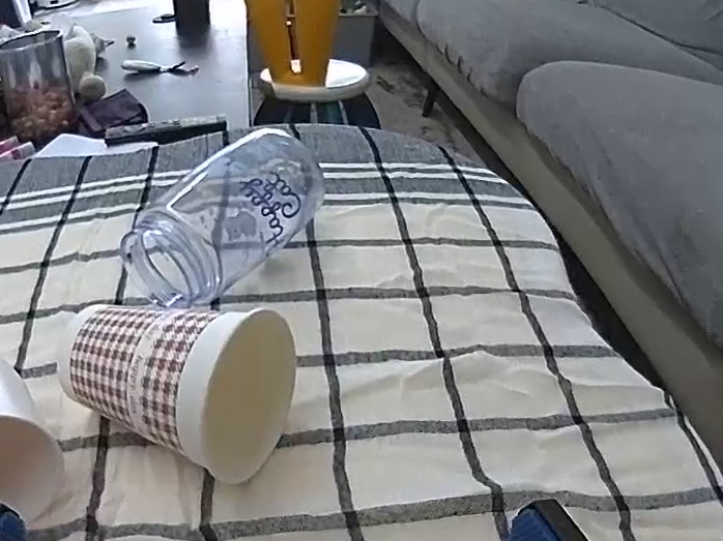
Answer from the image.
How much is the width of the checkered paper cup? Use a full sentence.
Edge to edge, the checkered paper cup spans 0.059 m.
